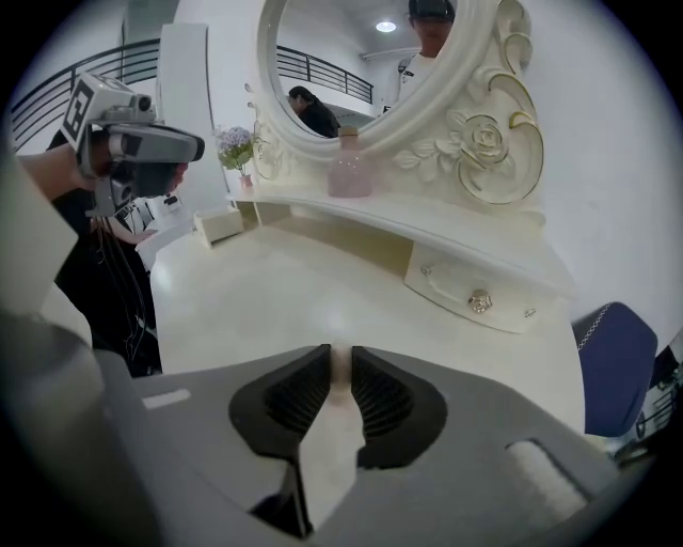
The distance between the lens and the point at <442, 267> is 15.5 cm.
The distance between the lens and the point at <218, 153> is 37.0 cm.
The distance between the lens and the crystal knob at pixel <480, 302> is 13.4 cm.
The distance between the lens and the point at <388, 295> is 20.0 cm.
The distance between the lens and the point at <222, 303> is 19.8 cm.
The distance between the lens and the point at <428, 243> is 14.7 cm.
